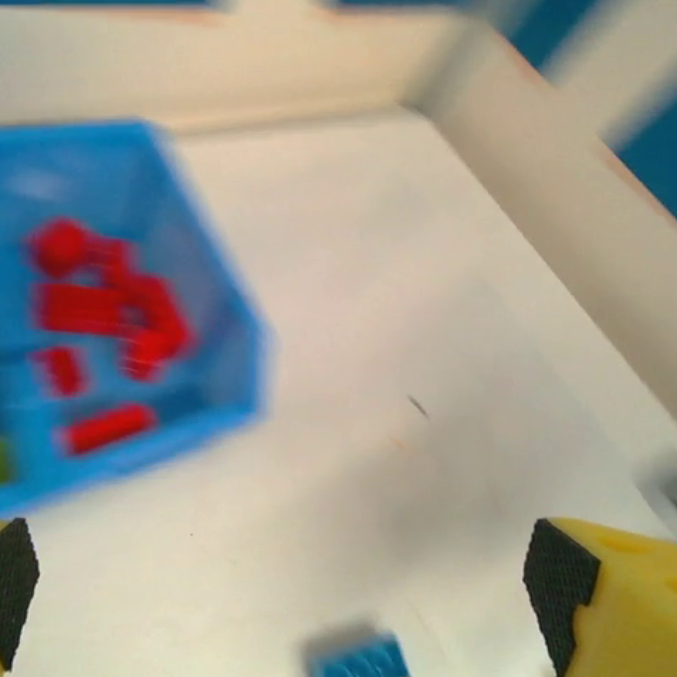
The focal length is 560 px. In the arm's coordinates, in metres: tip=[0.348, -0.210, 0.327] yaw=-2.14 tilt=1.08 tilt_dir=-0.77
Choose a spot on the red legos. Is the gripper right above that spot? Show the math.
Red legos: at (104, 320)
Spot straight below the gripper: (102, 666)
Gap right in the picture ≈ -0.037 m
Gap up in the picture ≈ 0.234 m
Picture right, in the arm's axes = (cos(yaw), sin(yaw)) = (cos(-2.14), sin(-2.14)) = (-0.539, -0.842)
Picture up, in the arm's axes = (-sin(yaw), cos(yaw)) = (0.842, -0.539)
Move = gap right * picture right + gap up * picture up = -0.037 * (-0.539, -0.842) + 0.234 * (0.842, -0.539) = (0.217, -0.095) m
Goal = tip + move = (0.348, -0.210) + (0.217, -0.095) = (0.565, -0.305) m
Length of the move = sqrt(0.217^2 + (-0.095)^2) = 0.237 m
Lined up (within 0.02 m)? 0.237 >= 0.02, so no
